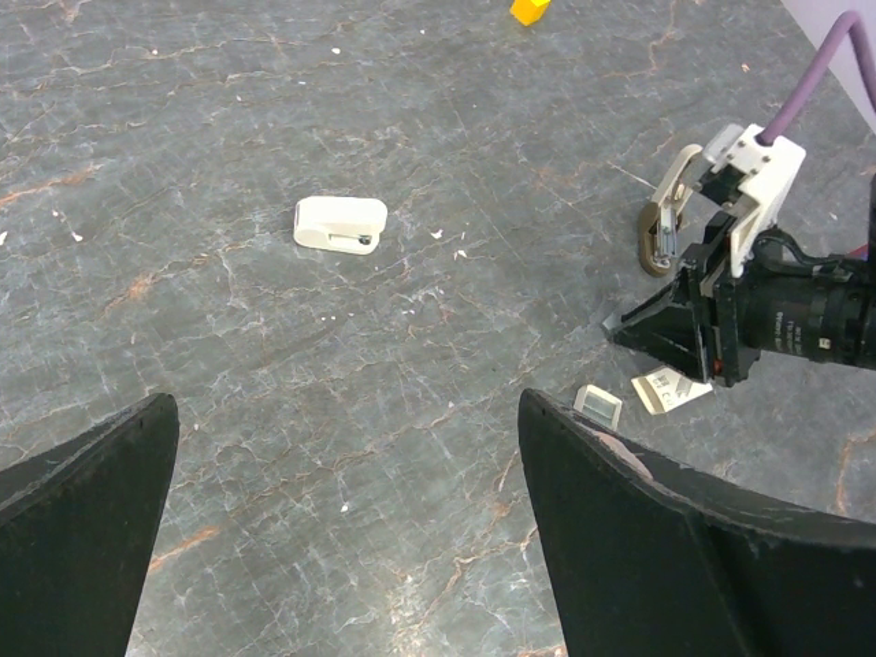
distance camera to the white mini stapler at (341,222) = 16.7 inches
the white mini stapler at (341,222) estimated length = 2.6 inches
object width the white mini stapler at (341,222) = 1.6 inches
